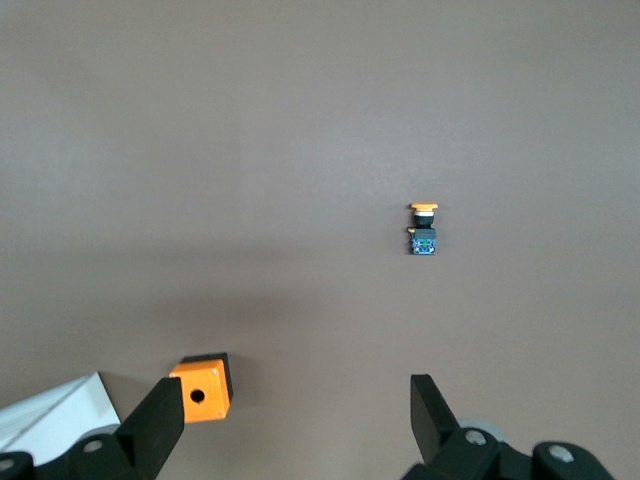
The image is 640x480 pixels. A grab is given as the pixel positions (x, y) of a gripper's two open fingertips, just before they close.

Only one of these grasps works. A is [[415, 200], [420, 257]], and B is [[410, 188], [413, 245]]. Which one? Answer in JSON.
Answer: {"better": "A", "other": "finger_hits_object"}

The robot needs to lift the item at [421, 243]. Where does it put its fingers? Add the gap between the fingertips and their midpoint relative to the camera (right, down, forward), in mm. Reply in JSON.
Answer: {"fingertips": [[402, 229], [438, 229]], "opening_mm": 56, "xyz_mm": [151, -19, 597]}

